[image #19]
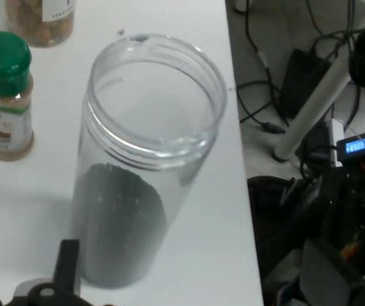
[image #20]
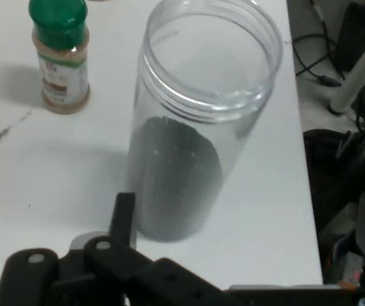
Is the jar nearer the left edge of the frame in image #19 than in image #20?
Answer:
Yes
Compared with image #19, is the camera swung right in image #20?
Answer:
No
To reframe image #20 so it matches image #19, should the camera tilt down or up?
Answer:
Up
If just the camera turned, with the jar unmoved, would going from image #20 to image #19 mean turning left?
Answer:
No
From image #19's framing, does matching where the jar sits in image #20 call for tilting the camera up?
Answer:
No
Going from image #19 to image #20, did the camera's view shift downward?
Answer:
Yes
